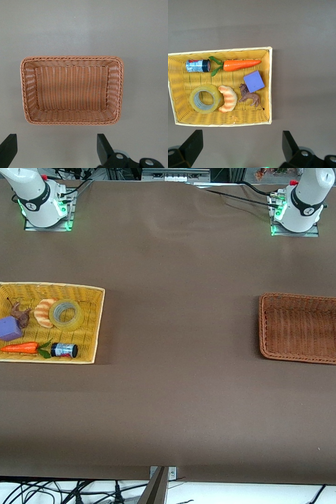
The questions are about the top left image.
Query: The brown basket at (71, 58): still ahead of the fingertips after they advance 200 millimeters in the direction they face? Return JSON.
Result: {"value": true}
Query: I'm trying to aim at the brown basket at (71, 58) — tell me the sideways and up/down shift. Report lengths in millimeters. No need to be exact. Return JSON. Count right and down as positive.
Result: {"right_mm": 28, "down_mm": -126}
